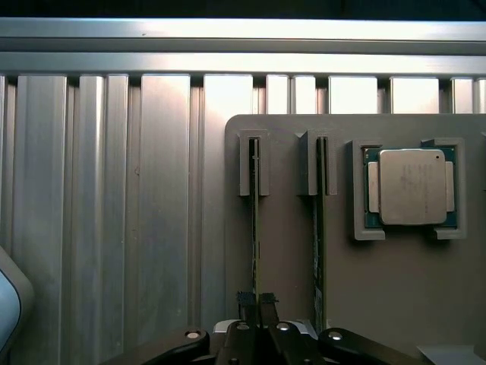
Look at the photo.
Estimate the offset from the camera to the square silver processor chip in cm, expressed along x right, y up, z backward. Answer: (9.4, 0.0, -16.5)
